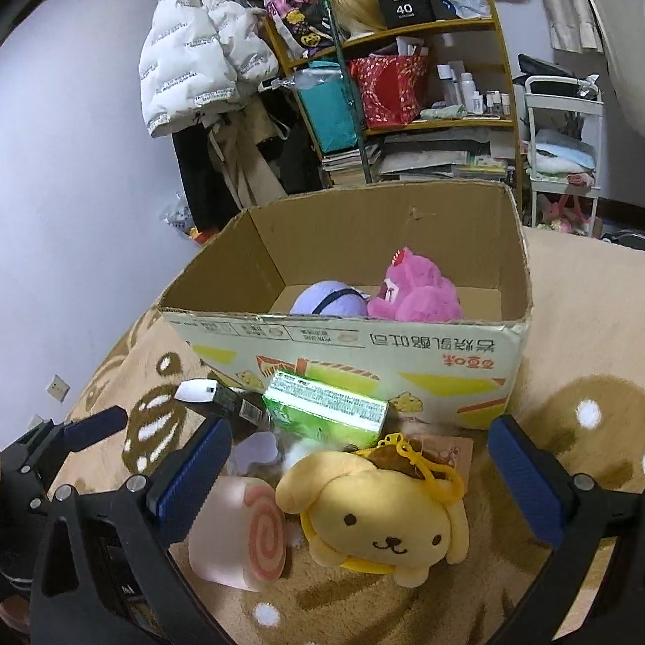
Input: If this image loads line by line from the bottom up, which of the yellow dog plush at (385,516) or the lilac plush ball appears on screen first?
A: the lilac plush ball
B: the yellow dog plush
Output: B: the yellow dog plush
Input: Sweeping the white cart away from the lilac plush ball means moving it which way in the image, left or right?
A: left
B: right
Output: B: right
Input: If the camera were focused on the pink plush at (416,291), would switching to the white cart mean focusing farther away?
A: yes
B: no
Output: A: yes
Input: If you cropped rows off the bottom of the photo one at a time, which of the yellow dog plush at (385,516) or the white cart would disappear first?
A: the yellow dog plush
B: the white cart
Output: A: the yellow dog plush
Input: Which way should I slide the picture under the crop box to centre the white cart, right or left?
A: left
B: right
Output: A: left
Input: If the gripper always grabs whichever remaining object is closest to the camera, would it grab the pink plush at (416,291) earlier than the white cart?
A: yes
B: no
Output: A: yes
